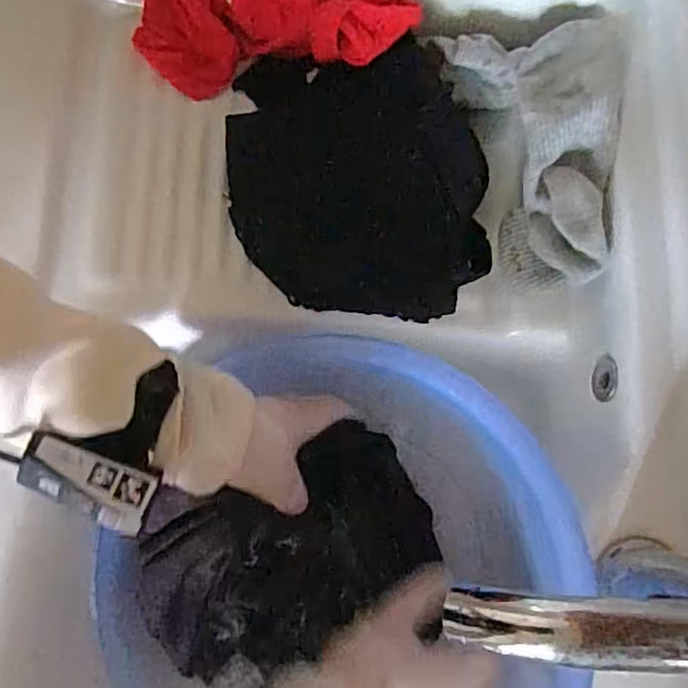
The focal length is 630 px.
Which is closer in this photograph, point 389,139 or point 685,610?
point 685,610

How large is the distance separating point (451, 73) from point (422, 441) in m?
0.28

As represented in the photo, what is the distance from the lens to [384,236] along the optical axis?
0.46m

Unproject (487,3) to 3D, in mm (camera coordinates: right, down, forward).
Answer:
(105, -250, 465)

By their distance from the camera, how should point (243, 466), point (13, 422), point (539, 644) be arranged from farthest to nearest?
1. point (243, 466)
2. point (13, 422)
3. point (539, 644)

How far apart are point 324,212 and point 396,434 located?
0.608ft

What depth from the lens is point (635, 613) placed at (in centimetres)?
25.8

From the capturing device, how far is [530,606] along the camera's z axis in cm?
26.4

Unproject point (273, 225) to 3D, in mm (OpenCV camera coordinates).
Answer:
(-49, -83, 446)

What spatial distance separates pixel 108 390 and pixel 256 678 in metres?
0.20

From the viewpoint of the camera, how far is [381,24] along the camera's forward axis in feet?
1.35

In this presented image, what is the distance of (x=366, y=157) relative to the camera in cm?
44.9

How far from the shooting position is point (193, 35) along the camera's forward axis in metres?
0.44

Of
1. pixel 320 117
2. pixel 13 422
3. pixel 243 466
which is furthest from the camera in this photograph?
pixel 320 117

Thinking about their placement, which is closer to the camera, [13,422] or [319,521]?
[13,422]

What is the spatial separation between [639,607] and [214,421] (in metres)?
0.24

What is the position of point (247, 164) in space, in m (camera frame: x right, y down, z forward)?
(-0.066, -0.123, 0.435)

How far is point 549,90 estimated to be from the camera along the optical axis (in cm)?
45.0

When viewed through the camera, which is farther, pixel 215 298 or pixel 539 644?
pixel 215 298

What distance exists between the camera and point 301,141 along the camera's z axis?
1.439 feet

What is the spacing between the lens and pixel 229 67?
45.5 cm

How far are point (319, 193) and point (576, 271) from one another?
0.19 metres

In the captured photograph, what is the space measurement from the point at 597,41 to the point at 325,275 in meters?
0.25
